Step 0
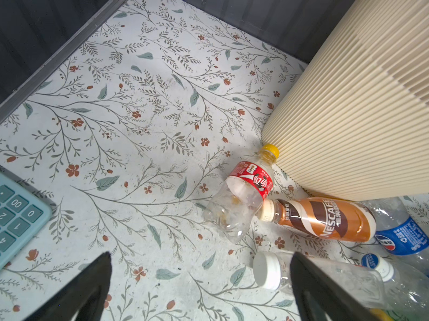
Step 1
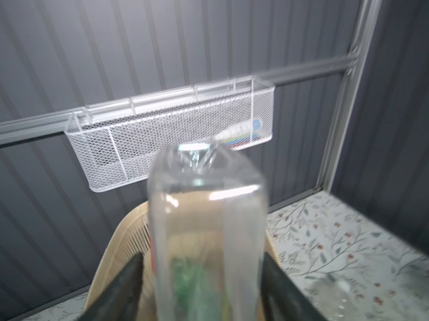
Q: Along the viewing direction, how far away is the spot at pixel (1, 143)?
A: About 30.0 cm.
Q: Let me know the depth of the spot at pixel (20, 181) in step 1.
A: About 35.1 cm.
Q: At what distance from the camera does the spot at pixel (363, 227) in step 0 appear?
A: About 27.3 cm.
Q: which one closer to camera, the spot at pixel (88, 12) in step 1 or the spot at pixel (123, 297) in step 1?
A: The spot at pixel (123, 297) in step 1.
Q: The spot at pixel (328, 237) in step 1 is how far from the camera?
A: About 60.3 cm.
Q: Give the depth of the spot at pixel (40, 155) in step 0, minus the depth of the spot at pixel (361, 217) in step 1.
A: -42.0 cm.
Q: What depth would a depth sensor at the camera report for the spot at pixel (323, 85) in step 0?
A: About 22.7 cm.
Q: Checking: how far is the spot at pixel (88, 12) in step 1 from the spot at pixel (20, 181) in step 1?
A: About 34.8 cm.
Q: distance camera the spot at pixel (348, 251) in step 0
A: About 32.5 cm.
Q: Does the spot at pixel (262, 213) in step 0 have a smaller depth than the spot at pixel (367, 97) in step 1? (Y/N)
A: Y.
